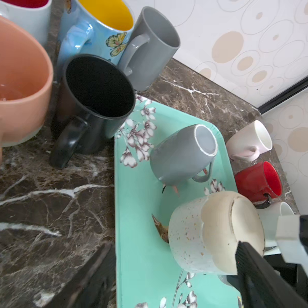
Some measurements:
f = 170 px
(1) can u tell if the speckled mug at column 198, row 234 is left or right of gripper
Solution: From what I can see, right.
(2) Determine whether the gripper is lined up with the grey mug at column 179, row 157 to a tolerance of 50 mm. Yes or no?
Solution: yes
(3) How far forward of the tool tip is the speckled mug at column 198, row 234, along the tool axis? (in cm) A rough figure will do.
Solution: The speckled mug at column 198, row 234 is 7 cm ahead.
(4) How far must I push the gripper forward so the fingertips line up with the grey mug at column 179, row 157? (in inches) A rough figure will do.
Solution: 7 in from the fingertips.
